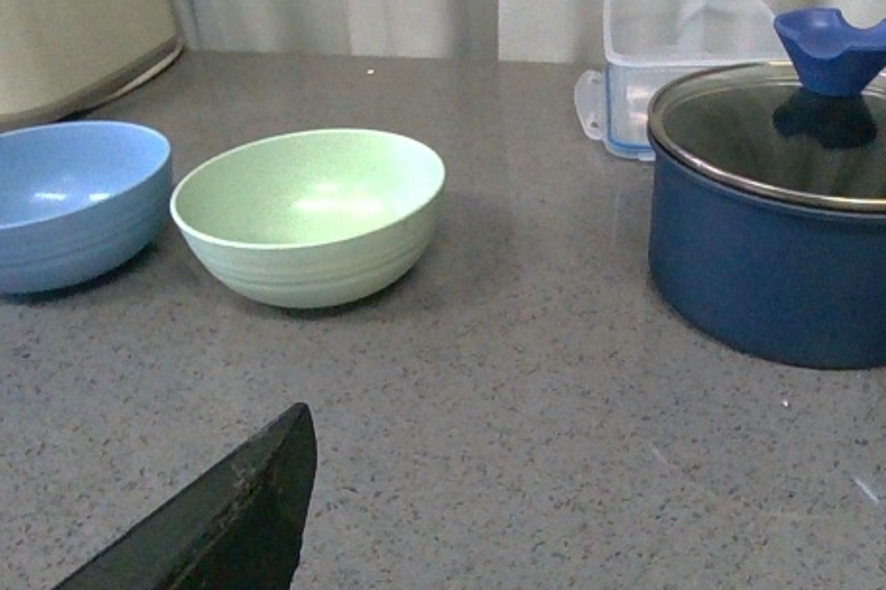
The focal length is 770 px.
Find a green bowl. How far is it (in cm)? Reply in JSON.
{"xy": [312, 211], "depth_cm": 43.3}
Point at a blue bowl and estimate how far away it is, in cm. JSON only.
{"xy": [47, 200], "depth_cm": 44.2}
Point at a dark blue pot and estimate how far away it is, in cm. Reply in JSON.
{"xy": [826, 235], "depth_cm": 29.7}
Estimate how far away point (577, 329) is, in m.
0.37
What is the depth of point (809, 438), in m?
0.30
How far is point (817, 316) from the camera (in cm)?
32.1
